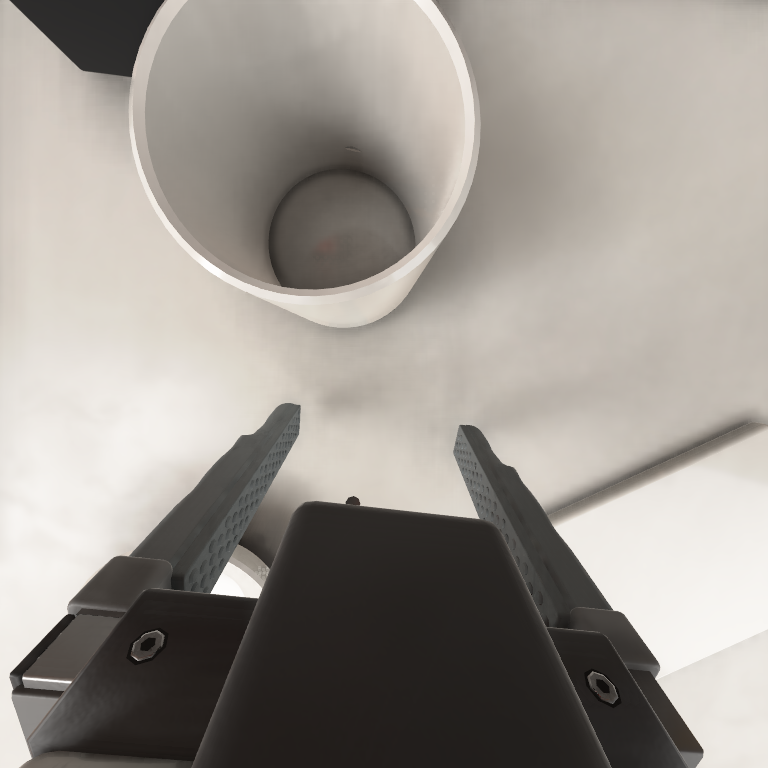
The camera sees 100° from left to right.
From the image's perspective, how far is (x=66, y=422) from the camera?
0.181 m

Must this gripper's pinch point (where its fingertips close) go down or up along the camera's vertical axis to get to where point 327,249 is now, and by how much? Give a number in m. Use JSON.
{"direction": "up", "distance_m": 0.095}

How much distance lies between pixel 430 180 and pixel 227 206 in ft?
0.261

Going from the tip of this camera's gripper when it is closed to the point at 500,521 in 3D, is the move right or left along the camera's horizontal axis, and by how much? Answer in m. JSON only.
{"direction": "right", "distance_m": 0.040}

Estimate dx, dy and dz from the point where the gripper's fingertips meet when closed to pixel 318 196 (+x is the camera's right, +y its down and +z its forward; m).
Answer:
(-0.032, -0.122, 0.002)

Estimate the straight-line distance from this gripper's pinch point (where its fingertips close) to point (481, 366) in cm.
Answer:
7.0

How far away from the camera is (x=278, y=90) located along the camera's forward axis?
0.379ft

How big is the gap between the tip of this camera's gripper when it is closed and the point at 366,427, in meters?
0.021

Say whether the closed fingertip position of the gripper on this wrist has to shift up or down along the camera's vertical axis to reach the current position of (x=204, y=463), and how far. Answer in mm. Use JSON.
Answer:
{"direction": "down", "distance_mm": 22}

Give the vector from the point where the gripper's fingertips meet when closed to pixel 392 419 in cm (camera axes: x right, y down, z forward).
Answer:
(0.8, -0.3, 1.9)

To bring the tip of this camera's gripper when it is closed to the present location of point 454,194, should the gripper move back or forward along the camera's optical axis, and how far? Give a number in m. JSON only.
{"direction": "back", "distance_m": 0.082}

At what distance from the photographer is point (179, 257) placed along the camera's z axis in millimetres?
176

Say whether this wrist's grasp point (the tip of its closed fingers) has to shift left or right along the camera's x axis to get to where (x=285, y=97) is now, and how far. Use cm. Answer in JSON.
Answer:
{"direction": "left", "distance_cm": 3.4}

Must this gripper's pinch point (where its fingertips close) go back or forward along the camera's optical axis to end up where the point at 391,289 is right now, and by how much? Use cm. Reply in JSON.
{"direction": "back", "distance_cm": 7.0}

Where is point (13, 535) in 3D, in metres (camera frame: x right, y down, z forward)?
(-0.214, 0.087, 0.186)

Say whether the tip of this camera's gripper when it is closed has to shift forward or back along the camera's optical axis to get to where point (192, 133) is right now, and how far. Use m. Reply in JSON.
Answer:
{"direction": "back", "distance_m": 0.067}

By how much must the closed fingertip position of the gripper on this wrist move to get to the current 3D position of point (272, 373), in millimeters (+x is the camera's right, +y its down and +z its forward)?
(-60, -29, 15)

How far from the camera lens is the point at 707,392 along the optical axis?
7.48 inches

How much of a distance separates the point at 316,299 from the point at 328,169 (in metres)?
0.122

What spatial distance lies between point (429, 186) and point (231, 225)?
8.0 centimetres
